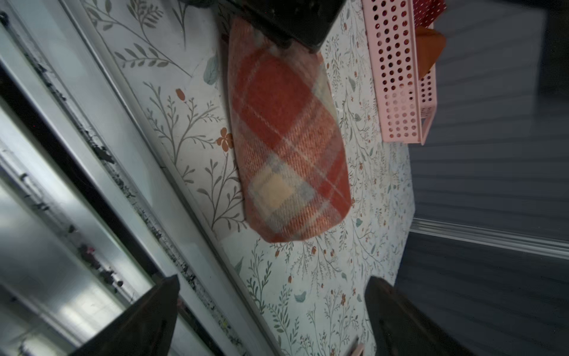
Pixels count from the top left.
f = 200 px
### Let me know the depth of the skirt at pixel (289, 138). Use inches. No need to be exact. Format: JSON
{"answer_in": 6}

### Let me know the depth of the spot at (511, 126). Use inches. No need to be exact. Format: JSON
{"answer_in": 21}

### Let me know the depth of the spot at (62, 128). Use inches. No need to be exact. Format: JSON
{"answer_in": 5}

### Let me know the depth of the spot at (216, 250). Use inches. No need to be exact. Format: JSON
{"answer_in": 7}

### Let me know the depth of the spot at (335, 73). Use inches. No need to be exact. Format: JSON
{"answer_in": 13}

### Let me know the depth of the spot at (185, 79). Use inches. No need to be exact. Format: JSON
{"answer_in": 6}

